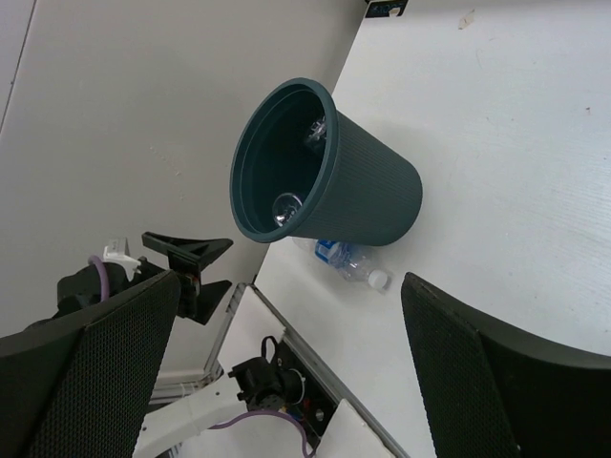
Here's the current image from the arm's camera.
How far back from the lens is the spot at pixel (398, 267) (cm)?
62.2 centimetres
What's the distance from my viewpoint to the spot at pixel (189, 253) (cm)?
49.0 centimetres
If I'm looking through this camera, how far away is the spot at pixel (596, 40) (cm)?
46.3 centimetres
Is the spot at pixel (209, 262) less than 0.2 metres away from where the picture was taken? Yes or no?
no
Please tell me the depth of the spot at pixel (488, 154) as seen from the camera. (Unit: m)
0.541 metres
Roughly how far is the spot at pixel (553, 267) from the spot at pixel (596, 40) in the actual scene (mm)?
290 millimetres
